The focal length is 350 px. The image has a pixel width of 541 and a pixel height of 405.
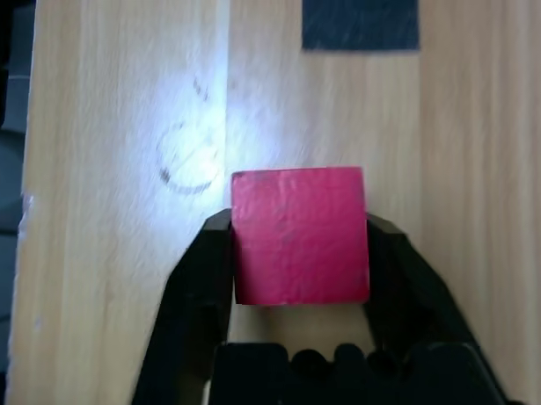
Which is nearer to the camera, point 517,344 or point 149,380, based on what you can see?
point 149,380

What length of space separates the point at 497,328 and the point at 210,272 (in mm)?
112

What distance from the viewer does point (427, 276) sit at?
9.1 centimetres

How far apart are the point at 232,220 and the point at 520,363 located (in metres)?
0.12

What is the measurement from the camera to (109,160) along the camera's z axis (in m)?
0.15

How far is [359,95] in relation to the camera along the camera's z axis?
14.9 cm

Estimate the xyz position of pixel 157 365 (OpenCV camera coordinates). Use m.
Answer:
(-0.021, 0.031, 0.065)

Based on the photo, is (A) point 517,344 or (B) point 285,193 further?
(A) point 517,344

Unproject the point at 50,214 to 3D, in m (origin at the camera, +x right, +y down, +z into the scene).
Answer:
(-0.096, 0.005, 0.148)

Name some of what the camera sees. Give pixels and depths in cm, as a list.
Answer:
- red block (299,235): 10.5 cm

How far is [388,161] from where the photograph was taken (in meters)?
0.14

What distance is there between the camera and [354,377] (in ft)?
0.19

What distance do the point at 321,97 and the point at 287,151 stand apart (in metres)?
0.03

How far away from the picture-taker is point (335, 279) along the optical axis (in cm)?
10.3

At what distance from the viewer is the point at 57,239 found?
0.15 meters

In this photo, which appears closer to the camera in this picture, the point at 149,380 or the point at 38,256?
the point at 149,380

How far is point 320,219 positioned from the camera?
10.5 cm

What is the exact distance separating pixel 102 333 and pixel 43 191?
0.221 ft
